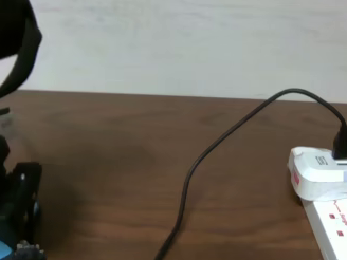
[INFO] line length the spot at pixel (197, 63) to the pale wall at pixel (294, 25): 7 in
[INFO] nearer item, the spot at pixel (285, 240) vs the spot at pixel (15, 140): the spot at pixel (285, 240)
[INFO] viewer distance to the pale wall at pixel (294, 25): 21 in
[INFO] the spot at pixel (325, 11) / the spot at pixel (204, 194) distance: 14 in
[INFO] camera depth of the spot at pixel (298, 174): 13 in
